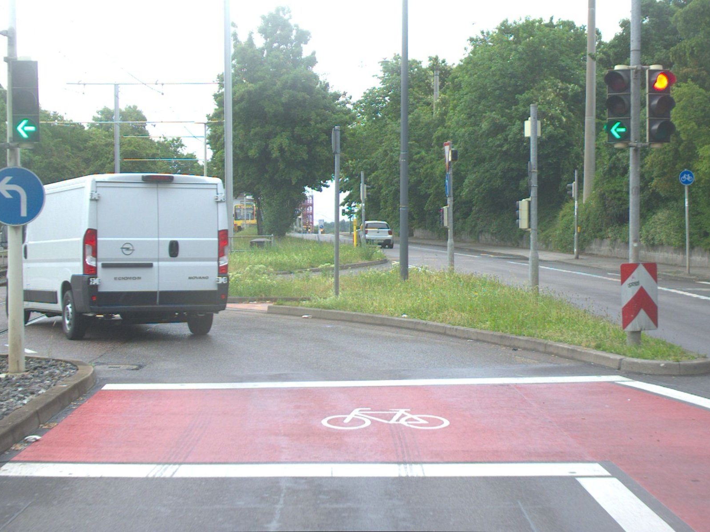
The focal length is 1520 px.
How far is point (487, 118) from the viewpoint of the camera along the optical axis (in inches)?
2973

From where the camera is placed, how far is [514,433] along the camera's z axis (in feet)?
37.2

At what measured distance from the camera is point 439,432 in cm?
1142

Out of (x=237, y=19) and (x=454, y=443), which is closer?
(x=454, y=443)

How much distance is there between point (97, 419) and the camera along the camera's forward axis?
11974 mm

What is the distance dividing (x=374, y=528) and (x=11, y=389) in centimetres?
685

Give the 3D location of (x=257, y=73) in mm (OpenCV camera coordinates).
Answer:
(-4702, -9183, 73007)

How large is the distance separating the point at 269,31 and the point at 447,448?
213 ft

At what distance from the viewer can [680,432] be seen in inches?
449

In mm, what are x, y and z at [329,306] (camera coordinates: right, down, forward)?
(-407, 650, 24460)

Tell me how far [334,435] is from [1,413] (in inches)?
98.6

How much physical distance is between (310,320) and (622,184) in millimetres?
36508

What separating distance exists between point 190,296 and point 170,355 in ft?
7.13

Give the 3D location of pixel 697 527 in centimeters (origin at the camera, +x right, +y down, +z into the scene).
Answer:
(176, 133, 781)

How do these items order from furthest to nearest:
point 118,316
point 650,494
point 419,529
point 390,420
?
point 118,316 → point 390,420 → point 650,494 → point 419,529

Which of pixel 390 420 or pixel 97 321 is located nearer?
pixel 390 420

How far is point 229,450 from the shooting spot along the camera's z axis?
10471mm

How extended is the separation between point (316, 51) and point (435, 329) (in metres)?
53.4

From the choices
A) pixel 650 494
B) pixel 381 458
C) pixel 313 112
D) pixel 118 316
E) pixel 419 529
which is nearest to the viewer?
pixel 419 529

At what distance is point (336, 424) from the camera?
11831 mm

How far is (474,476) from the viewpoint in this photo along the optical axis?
371 inches

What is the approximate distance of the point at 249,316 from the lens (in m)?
24.4

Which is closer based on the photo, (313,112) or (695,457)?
(695,457)
